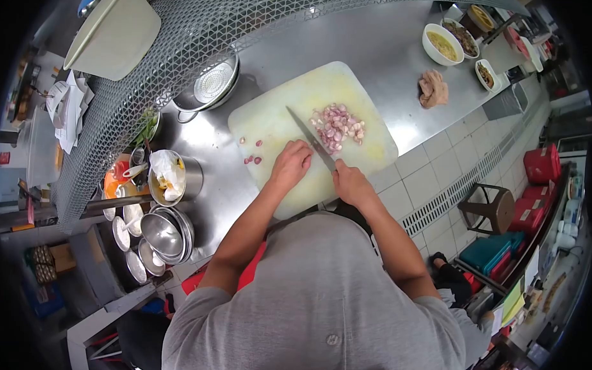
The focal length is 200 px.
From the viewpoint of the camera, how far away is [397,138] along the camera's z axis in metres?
0.51

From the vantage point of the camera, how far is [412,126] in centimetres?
50.3

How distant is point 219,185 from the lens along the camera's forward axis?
1.835 ft

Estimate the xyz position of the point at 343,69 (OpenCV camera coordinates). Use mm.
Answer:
(137, -339, 495)

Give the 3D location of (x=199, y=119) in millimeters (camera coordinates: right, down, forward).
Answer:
(-321, -215, 571)

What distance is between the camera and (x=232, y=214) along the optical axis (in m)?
0.56

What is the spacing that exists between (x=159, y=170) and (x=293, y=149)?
389 mm

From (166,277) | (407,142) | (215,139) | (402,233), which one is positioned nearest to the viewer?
(402,233)

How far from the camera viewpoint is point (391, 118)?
1.690 feet

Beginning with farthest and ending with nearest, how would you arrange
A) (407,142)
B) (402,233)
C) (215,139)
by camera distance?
(215,139)
(407,142)
(402,233)

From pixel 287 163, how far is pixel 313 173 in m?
0.09

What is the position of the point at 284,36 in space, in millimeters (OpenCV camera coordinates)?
(-40, -497, 527)

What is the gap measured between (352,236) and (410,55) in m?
0.63

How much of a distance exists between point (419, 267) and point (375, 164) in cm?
28.6

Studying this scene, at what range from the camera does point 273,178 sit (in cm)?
44.9

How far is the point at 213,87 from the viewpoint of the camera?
1.676 feet

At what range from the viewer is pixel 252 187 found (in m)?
0.55

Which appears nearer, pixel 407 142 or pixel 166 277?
pixel 407 142

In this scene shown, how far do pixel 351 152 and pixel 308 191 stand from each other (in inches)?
6.07

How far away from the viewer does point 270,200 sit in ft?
1.41

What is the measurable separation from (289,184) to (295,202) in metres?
0.08

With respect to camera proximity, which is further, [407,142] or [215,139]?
[215,139]

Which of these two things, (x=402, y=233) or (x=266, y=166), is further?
(x=266, y=166)
